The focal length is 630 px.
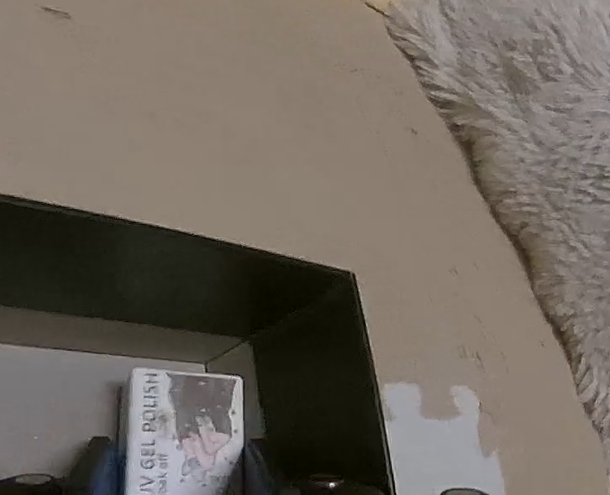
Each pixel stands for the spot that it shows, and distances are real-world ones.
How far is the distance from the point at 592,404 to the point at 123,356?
308mm

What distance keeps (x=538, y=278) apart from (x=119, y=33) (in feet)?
0.910

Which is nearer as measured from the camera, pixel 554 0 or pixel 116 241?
pixel 116 241

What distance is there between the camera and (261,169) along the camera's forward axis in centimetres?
25.9

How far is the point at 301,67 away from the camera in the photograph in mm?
318

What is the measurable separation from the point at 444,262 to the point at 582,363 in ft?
0.419

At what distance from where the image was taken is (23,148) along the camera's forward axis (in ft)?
0.619

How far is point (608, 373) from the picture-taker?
0.351 meters

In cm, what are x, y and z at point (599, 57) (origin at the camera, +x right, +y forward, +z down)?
(17.7, 33.0, -11.3)

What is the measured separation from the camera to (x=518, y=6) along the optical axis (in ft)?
1.195

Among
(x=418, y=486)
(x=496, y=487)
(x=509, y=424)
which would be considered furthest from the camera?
(x=509, y=424)

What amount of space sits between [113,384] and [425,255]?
0.186 metres

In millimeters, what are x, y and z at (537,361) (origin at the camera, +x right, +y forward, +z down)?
(137, 344, 62)

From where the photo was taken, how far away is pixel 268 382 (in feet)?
0.551

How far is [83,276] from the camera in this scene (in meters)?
0.131

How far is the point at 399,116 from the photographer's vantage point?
363 mm

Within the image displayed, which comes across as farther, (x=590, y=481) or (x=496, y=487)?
(x=590, y=481)
